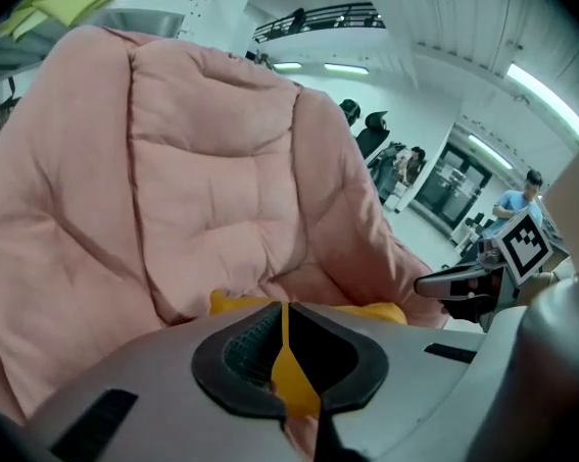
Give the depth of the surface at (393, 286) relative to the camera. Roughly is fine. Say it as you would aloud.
Two hundred seventy-one millimetres.
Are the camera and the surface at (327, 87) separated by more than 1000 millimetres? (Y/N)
Y.
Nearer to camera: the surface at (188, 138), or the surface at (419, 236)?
The surface at (188, 138).
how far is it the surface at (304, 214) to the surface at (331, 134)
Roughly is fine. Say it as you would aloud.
Two hundred seventeen millimetres.
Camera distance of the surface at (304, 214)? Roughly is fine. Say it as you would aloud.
Three hundred eighty-seven millimetres.
